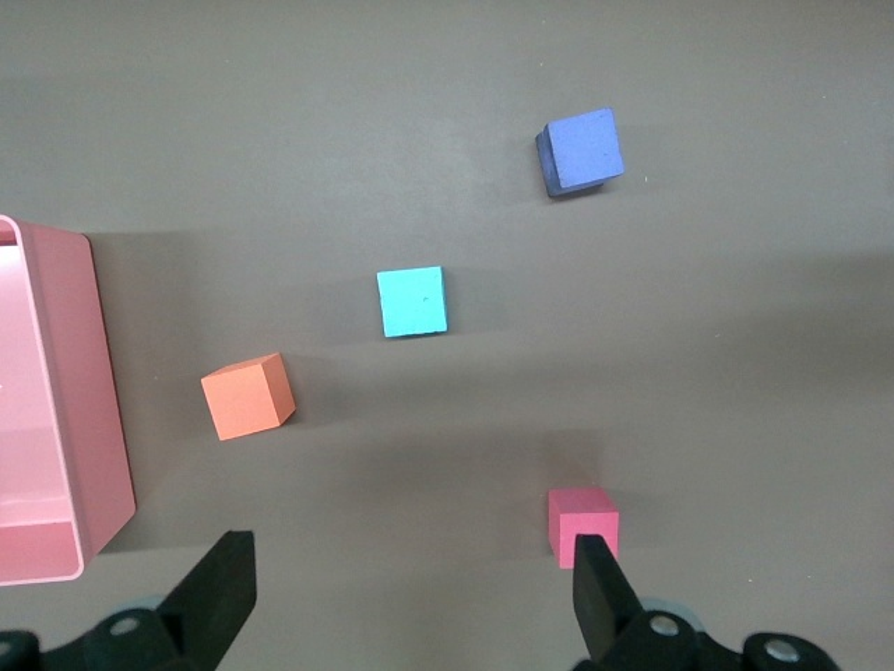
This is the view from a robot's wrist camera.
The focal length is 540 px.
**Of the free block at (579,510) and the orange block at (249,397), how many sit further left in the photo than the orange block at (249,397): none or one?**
none

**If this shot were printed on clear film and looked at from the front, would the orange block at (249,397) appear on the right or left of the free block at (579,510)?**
left

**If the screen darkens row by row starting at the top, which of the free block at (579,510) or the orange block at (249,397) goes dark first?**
the orange block

